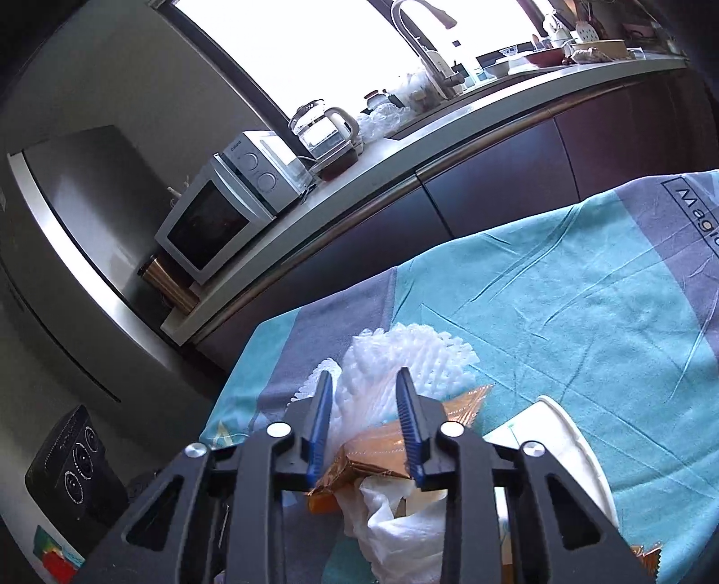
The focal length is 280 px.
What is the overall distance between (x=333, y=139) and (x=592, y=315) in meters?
0.874

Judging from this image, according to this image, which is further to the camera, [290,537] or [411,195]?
[411,195]

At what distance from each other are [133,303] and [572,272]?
923mm

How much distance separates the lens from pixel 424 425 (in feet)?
0.268

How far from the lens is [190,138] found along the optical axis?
0.791 metres

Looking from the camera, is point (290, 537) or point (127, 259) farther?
point (127, 259)

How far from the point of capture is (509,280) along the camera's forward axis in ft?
0.667

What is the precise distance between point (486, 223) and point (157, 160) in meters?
1.265

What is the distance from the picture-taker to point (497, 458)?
6.8 cm

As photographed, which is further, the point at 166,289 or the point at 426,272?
the point at 166,289

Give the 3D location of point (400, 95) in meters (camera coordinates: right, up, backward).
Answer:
(0.132, 0.728, -0.716)

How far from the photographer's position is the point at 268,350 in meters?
0.385

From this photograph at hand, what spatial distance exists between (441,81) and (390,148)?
530 millimetres

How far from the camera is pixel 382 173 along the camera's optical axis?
0.450 meters

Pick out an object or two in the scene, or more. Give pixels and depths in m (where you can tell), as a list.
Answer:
- foam net (405, 360)
- steel fridge (81, 252)
- gold wrapper (373, 454): 0.112 m
- white plate (571, 431): 0.079 m
- tissue (396, 526)

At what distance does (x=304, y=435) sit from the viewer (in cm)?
7.9

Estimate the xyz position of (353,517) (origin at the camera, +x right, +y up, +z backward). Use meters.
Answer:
(-0.004, -0.099, -0.106)

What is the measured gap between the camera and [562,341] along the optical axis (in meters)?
0.144
